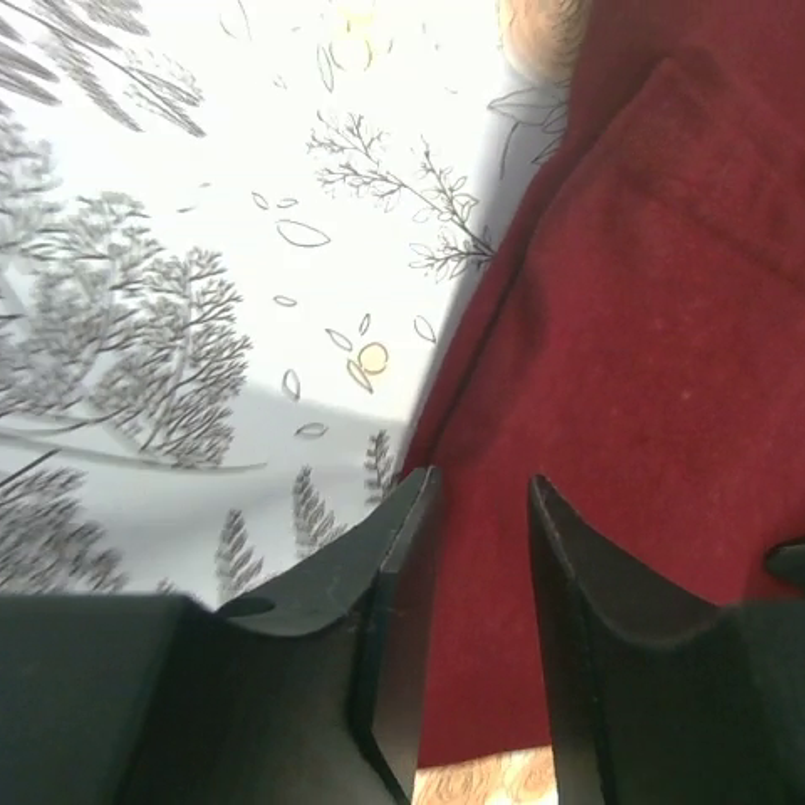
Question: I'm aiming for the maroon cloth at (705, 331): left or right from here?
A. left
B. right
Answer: B

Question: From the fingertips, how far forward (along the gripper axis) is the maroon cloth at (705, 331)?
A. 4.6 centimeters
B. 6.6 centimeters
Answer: B

